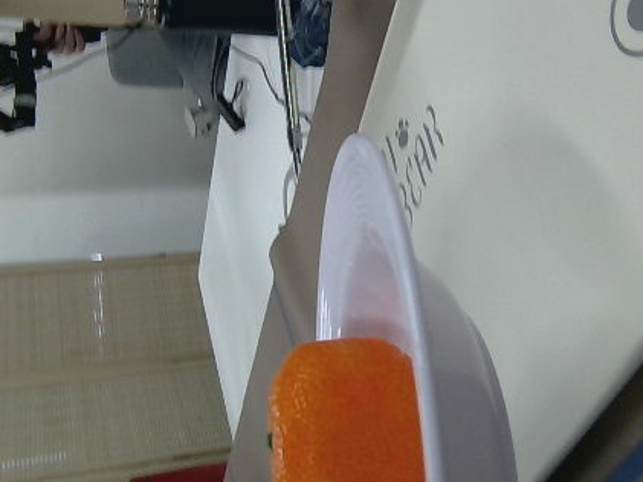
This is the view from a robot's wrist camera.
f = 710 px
Depth of the point at (342,162) from the viewer (millimeters)? No need to be exact. 259
depth from camera for the point at (591,237)
Report lengths in millimeters. No need to be exact. 284
Which sits closer to the camera, the point at (587,281) or the point at (434,241), in this frame? point at (587,281)
If you measured straight from the point at (332,261) to the point at (434,241) with a ruler, what would you get (millimeters)? No need to be exact. 130
What is the depth value of the point at (332,261) (millimeters)? No need to be exact. 294
Distance of the point at (521,427) from the lens (millimeters)? No need to be exact. 338
Can you tell how far the point at (524,98) is from the camera (millimeters)? No need to be exact. 321
